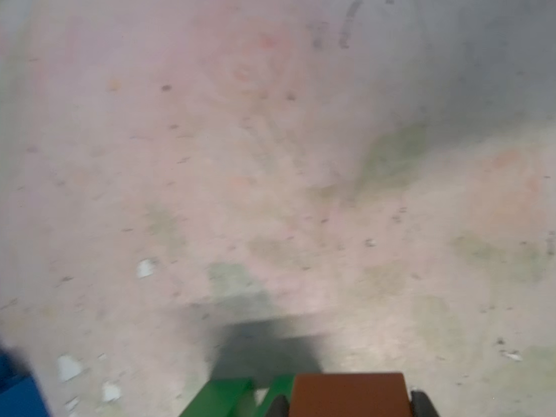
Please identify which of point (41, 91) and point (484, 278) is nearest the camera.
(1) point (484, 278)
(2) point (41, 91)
(1)
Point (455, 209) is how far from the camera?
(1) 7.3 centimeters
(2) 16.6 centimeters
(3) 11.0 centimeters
(2)
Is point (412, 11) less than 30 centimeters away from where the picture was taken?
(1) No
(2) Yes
(2)
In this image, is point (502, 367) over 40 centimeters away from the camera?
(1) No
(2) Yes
(1)
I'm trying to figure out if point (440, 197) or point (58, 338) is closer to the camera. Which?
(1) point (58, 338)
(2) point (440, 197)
(2)
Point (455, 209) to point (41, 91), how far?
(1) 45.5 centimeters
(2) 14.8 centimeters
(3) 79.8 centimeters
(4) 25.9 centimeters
(4)
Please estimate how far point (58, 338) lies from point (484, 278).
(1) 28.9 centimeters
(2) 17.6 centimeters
(1)
